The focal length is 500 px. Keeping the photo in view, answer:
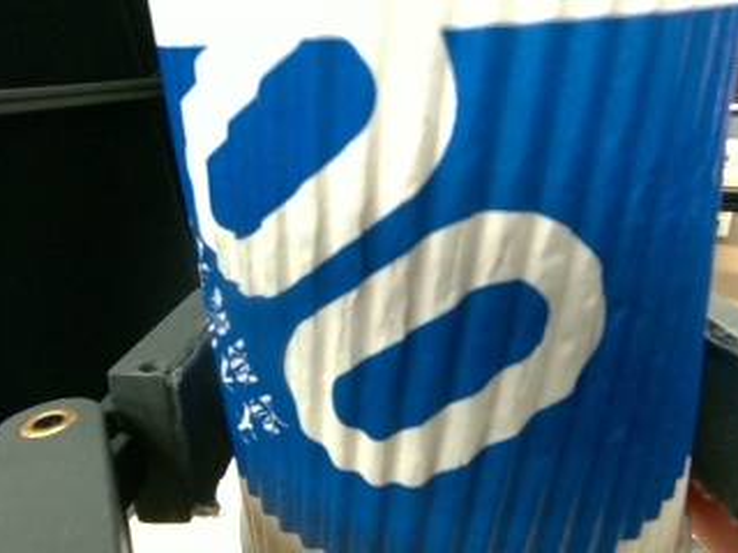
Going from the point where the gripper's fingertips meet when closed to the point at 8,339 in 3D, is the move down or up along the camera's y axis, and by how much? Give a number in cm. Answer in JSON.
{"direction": "down", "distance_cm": 11.0}

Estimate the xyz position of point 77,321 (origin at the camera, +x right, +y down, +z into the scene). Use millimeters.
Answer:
(-595, 92, 1062)

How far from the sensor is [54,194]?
1.004 meters

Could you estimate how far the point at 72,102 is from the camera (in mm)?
1001

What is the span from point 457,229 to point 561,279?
0.037 ft

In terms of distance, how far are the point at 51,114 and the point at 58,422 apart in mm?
1113

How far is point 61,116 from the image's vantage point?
98.9 centimetres

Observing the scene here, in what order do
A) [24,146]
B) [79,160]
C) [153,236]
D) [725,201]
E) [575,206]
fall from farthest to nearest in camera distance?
[153,236] > [79,160] > [24,146] > [725,201] > [575,206]

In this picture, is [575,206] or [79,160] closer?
[575,206]

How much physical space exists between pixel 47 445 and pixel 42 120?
1112mm

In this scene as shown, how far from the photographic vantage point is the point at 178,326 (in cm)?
8.1

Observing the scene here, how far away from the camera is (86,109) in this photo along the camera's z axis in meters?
1.024

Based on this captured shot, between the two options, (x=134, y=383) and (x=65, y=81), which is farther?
(x=65, y=81)

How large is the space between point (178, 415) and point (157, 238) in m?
1.210

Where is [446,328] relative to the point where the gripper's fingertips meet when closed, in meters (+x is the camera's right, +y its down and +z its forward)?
(-0.009, -0.003, -0.063)

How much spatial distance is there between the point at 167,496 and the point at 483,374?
0.171 feet

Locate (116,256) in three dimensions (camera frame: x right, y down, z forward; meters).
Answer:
(-0.541, -0.042, 1.114)

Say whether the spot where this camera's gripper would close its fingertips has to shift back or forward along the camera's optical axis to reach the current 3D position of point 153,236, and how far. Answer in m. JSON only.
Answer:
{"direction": "forward", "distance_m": 1.063}

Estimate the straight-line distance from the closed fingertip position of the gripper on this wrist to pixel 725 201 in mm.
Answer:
979

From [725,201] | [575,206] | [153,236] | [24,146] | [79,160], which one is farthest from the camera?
[153,236]

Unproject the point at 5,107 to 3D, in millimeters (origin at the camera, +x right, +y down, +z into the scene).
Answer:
(-633, -297, 915)

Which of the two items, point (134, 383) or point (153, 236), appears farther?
point (153, 236)

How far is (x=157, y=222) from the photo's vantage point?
1179 mm

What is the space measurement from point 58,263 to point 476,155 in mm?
1160

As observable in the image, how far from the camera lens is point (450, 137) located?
1.66 inches

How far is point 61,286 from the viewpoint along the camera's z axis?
1.033 m

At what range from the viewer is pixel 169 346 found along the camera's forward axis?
0.075 meters
